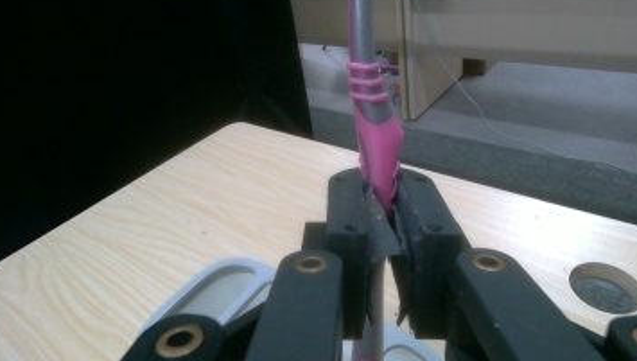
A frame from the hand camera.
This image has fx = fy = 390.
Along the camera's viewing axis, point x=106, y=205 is 52 centimeters out.
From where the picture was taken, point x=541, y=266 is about 32 centimeters away.
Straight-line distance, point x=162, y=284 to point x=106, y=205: 19 centimeters.
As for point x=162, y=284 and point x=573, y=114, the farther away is point x=573, y=114.
